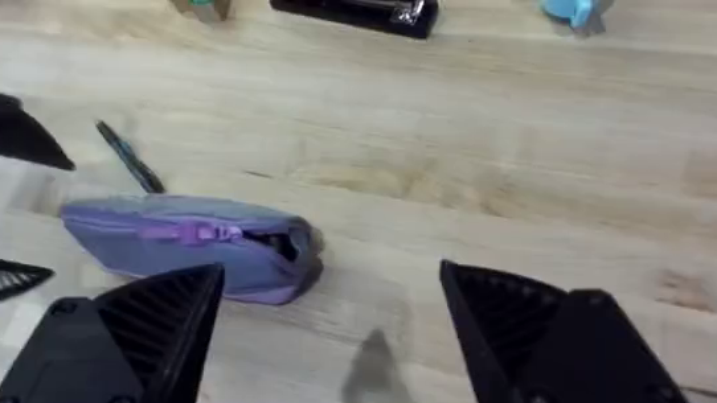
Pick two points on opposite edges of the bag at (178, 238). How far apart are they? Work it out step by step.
True span ≈ 22.6 cm
Opposite edges: (62, 215), (321, 267)
Apparent span = √((321 − 62)² + (267 − 215)²) = 264 px
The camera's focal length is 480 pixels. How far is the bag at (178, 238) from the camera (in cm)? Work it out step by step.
Distance = focal length × true span / apparent span = 480 × 22.6 / 264 = 41.1 cm
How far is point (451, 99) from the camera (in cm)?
45.9
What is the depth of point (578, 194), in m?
0.404
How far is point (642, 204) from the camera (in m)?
0.390
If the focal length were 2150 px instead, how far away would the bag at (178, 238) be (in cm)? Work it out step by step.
Distance = focal length × true span / apparent span = 2150 × 22.6 / 264 = 184.1 cm
